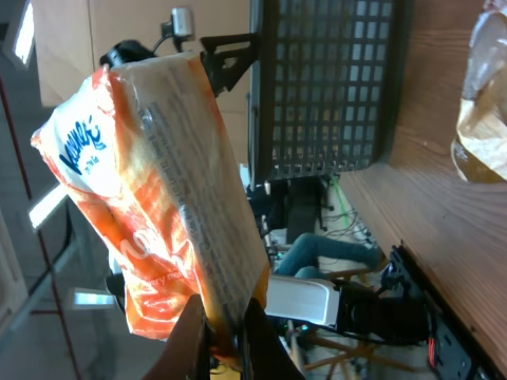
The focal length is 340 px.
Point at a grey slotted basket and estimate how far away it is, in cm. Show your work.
Pixel: (318, 78)
Endpoints: (253, 88), (384, 90)
Size in pixels = √((384 − 253)² + (90 − 88)²) = 131 px
True size ≈ 24.7 cm
Depth = focal length × true size / size in pixels = 340 × 24.7 / 131 = 64.1 cm
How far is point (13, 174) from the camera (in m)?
3.195
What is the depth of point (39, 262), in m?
3.578
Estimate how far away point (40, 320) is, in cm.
386.5
